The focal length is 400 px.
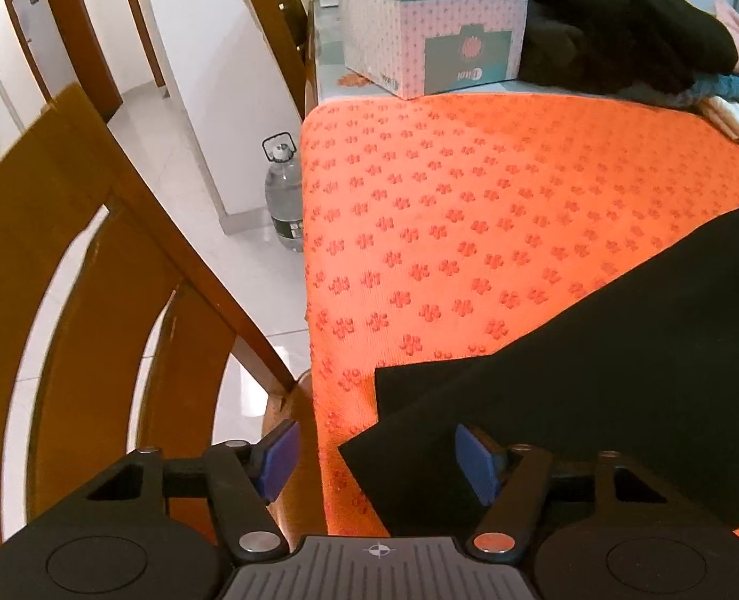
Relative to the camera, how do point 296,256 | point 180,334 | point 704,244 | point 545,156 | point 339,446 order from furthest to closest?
point 296,256
point 180,334
point 545,156
point 704,244
point 339,446

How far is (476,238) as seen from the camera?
238 mm

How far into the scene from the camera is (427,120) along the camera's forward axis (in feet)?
1.064

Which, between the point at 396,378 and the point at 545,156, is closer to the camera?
the point at 396,378

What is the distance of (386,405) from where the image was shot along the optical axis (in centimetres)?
17.3

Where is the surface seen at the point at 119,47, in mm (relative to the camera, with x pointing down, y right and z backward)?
(-1997, -1943, -2190)

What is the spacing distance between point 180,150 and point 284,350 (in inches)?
55.82

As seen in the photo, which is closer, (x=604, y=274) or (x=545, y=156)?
(x=604, y=274)

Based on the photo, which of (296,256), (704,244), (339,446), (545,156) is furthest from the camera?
(296,256)

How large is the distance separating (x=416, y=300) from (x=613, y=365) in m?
0.108

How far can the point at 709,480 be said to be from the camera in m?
0.123

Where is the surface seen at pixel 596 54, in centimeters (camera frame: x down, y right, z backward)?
(-27.0, 23.9, -31.9)

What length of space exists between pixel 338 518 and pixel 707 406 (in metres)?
0.187

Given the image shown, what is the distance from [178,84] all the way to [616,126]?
3.462ft

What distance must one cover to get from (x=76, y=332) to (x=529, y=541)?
12.15 inches

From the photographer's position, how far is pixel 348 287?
0.221 meters

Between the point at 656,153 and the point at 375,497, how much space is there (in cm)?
39.2

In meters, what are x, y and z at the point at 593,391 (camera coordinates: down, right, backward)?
(0.040, 0.102, -0.159)

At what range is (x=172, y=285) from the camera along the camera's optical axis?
34.6cm

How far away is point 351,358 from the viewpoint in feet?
0.641

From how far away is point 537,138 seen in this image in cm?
30.6

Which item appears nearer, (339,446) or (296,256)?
(339,446)

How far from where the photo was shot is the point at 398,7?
275mm
